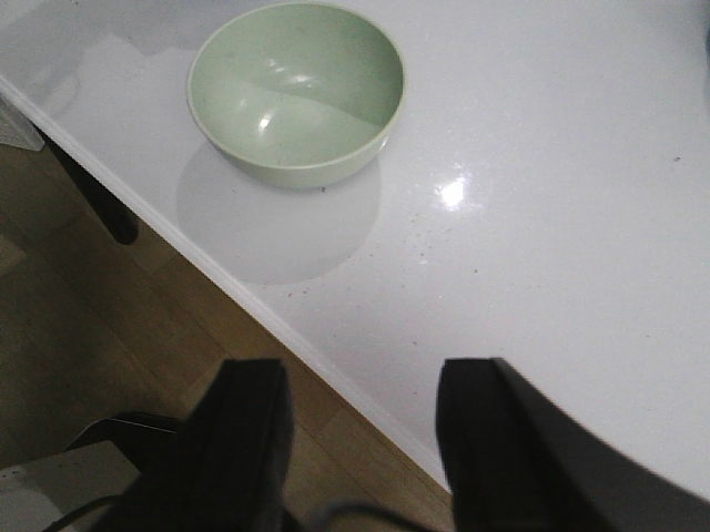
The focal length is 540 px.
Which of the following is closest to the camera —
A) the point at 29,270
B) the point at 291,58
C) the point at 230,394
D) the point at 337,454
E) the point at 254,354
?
the point at 230,394

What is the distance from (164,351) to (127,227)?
0.879 ft

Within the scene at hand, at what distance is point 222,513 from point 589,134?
388 mm

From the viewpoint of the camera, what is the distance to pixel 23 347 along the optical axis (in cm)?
108.5

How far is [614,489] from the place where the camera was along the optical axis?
7.0 centimetres

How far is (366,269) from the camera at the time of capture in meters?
0.343

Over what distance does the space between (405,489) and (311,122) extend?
0.792m

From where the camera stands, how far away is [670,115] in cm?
39.9

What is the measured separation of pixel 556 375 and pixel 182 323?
3.011 ft

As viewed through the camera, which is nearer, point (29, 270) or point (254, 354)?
point (254, 354)

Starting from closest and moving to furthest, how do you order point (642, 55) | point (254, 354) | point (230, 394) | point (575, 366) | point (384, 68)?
point (230, 394)
point (575, 366)
point (384, 68)
point (642, 55)
point (254, 354)

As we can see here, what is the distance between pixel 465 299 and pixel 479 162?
104mm

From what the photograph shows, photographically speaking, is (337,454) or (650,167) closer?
(650,167)

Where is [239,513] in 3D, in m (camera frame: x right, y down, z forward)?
(-0.015, 0.034, 0.072)

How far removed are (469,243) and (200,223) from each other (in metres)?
0.176

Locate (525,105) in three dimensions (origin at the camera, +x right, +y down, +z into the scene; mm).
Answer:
(127, -108, 402)

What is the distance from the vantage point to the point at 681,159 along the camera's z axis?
382 mm

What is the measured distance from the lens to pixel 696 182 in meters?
0.373

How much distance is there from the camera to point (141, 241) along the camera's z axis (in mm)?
1189

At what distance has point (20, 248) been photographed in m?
1.181

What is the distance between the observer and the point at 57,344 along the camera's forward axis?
1.087 m

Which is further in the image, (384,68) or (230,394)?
(384,68)

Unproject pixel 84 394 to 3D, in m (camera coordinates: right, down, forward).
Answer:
(-0.505, 0.267, 1.045)
